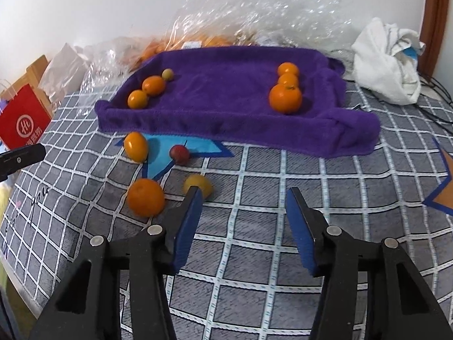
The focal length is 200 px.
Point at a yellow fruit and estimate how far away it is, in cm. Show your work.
Location: (198, 180)
Edges: (184, 182), (213, 189)
Apparent size = √((213 − 184)² + (189 − 182)²) = 30 px
Real size ≈ 2.9 cm
Depth = focal length × real size / apparent size = 200 × 2.9 / 30 = 19.3 cm
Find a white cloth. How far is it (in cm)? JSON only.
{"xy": [384, 69], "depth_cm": 24.1}
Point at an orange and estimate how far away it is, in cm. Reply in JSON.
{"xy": [145, 195], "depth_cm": 17.1}
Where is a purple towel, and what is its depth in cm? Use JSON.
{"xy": [216, 97], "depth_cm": 30.3}
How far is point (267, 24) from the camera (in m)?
0.390
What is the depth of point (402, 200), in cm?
15.5
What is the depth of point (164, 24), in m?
0.478
